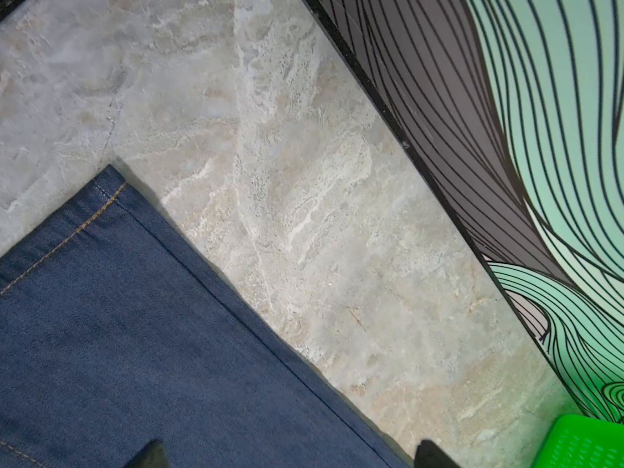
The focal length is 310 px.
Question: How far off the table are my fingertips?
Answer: I'd estimate 146 millimeters.

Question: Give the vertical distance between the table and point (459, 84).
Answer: Its height is 47 millimeters.

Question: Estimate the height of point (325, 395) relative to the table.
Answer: Its height is 0 millimeters.

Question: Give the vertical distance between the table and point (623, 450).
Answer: It's 77 millimeters up.

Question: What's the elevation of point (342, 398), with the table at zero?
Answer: Its height is 0 millimeters.

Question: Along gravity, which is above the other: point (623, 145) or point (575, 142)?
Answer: It's point (623, 145).

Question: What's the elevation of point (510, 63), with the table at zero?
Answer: It's 82 millimeters up.

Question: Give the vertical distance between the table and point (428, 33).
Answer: It's 45 millimeters up.

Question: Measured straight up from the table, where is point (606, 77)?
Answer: Its height is 122 millimeters.

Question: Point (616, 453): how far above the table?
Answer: It's 73 millimeters up.

